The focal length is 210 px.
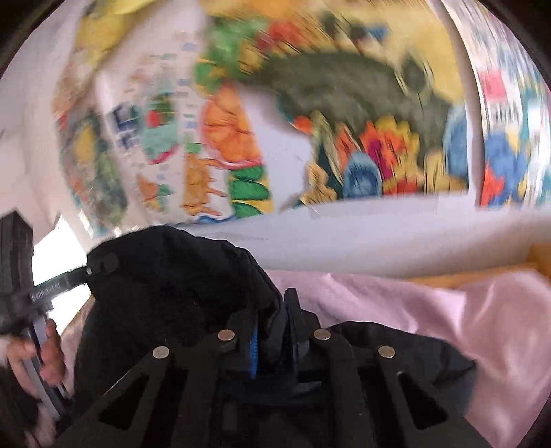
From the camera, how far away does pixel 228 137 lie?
0.24 metres

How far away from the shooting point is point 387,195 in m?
0.22

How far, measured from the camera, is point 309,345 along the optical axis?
0.07m

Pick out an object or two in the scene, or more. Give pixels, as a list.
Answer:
- pink sheet (465, 310)

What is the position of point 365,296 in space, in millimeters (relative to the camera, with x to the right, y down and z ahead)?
(104, 64, 212)

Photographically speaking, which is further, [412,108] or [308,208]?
[308,208]

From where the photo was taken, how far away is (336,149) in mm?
213

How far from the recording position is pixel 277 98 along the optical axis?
0.20 metres

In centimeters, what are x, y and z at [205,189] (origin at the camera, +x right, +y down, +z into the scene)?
(-10.1, -7.4, 29.8)

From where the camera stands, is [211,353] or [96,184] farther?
[96,184]

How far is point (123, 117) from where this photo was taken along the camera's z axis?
0.861 feet

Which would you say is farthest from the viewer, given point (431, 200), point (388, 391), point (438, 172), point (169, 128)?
point (169, 128)

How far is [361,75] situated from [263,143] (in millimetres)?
140

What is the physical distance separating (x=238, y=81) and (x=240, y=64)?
0.073ft

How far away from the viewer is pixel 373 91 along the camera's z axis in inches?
6.08

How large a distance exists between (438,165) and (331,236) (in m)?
0.17

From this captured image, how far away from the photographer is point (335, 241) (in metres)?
0.28

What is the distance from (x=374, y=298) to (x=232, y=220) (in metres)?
0.23
